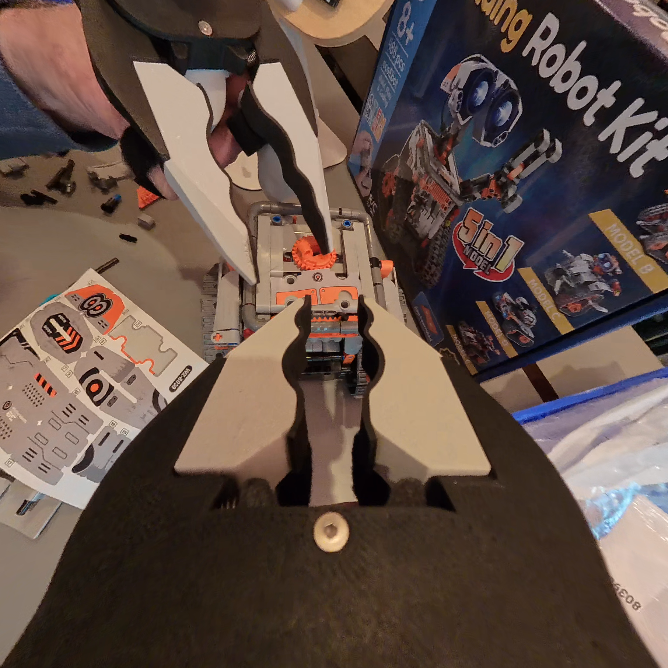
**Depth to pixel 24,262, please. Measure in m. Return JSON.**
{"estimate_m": 0.276}

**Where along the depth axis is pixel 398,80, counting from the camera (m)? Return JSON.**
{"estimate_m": 0.267}

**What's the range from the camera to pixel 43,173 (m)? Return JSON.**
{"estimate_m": 0.317}

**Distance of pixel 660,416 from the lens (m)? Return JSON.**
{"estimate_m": 0.189}

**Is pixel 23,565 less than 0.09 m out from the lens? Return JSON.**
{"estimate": false}

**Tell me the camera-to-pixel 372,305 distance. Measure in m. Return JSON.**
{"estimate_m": 0.122}

